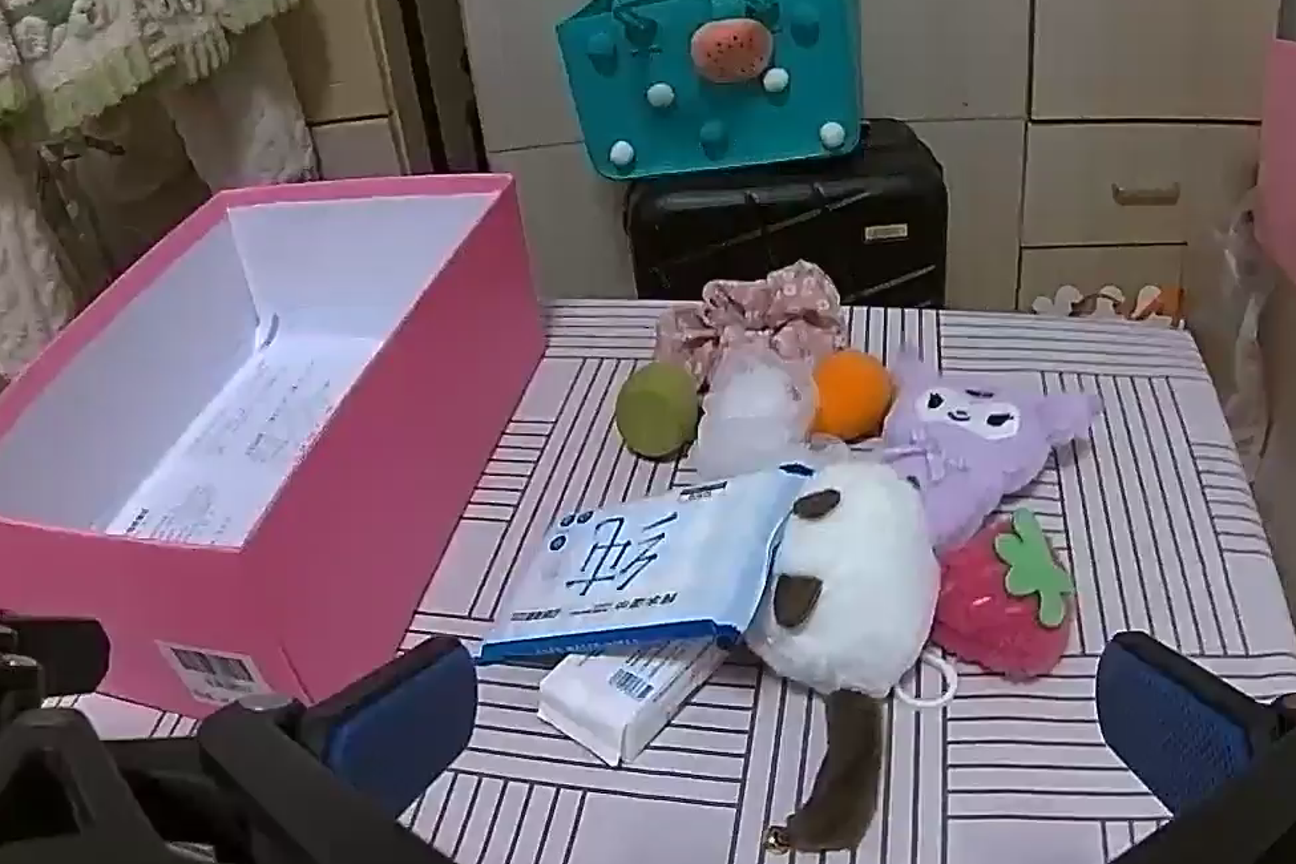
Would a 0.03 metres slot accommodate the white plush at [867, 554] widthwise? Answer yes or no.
No.
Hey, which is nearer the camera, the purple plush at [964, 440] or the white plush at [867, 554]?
The white plush.
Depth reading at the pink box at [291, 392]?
About 0.532 metres.
